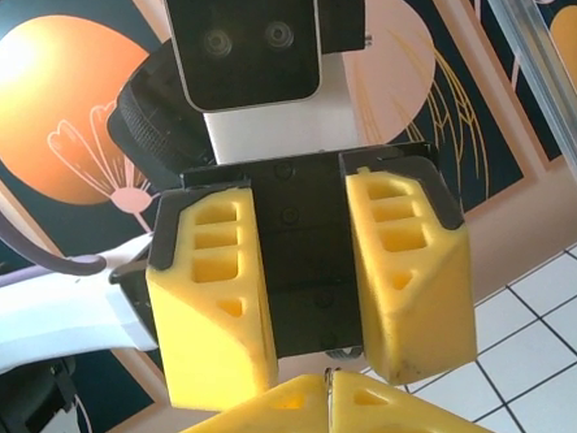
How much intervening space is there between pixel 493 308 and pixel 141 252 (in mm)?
564

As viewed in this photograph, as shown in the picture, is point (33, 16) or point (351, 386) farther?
point (33, 16)

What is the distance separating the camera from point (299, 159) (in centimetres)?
16.5

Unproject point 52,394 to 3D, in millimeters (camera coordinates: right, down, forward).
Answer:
(-200, 151, 447)

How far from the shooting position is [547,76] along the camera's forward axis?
70.8 centimetres

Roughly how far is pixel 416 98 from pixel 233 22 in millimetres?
633

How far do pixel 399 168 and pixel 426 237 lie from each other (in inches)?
1.39

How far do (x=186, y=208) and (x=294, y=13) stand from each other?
0.215 feet

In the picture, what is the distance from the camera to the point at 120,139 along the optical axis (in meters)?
0.261

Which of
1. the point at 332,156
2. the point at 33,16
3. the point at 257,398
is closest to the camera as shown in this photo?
the point at 257,398

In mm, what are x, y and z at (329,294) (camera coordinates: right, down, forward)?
(14, 26, 175)

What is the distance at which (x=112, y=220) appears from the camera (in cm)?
77.9

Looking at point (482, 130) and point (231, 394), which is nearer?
point (231, 394)

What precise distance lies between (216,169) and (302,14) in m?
0.055

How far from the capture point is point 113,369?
847 mm

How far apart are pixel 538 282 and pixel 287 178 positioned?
664mm

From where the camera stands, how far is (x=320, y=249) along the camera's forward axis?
0.564 ft

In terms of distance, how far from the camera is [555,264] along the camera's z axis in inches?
28.51

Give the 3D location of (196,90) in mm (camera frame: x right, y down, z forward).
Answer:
(-29, -40, 163)

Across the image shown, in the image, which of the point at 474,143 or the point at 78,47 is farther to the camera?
the point at 474,143

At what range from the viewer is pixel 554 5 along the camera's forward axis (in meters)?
0.633

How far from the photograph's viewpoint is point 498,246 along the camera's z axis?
31.52 inches

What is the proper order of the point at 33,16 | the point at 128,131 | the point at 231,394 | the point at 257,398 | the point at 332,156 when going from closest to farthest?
the point at 257,398
the point at 231,394
the point at 332,156
the point at 128,131
the point at 33,16
